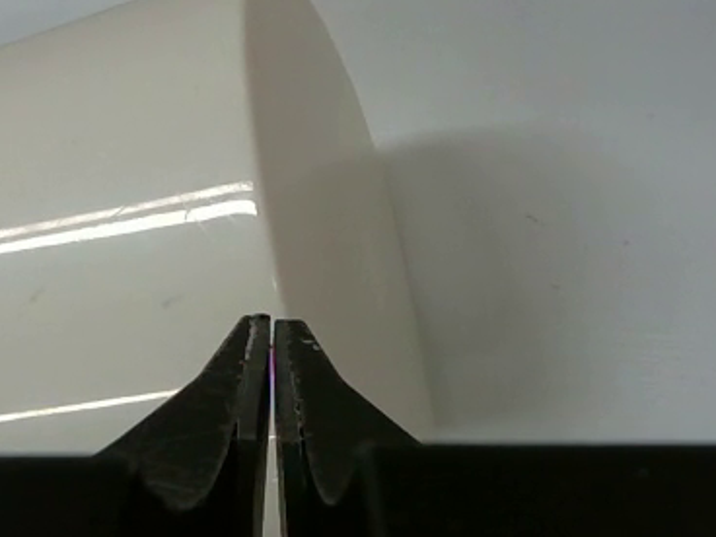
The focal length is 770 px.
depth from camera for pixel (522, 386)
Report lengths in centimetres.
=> 40.9 centimetres
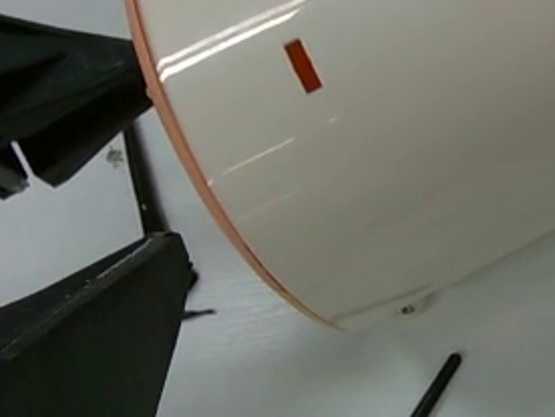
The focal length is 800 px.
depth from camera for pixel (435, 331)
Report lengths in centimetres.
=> 49.6 centimetres
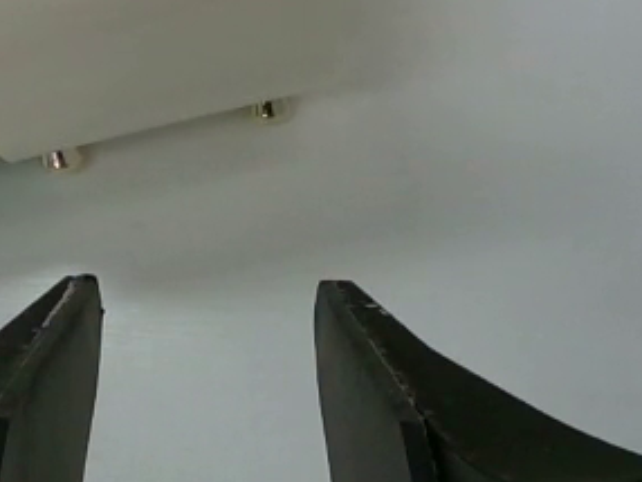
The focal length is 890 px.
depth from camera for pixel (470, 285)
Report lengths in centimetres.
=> 49.9 centimetres
